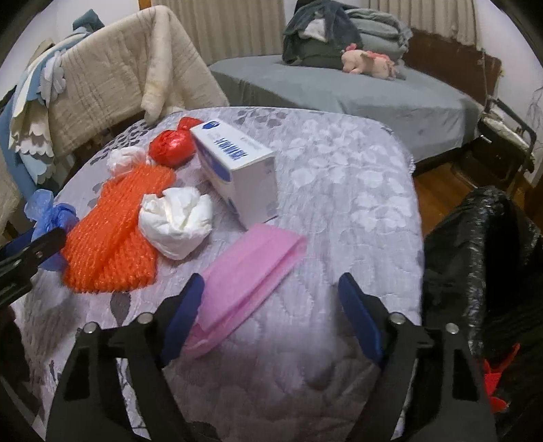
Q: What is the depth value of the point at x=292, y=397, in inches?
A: 3.2
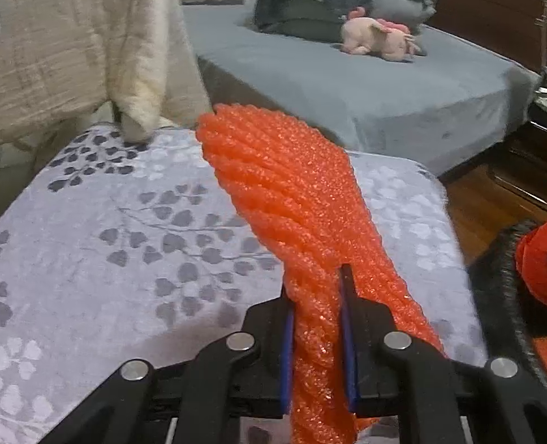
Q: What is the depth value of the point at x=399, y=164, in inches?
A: 19.5
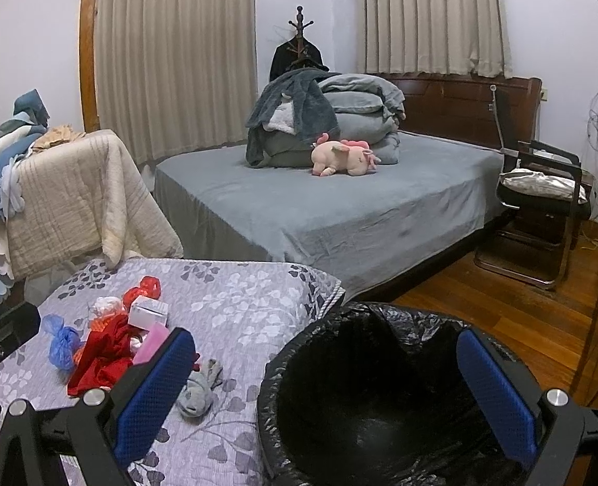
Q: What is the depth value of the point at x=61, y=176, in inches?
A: 23.3
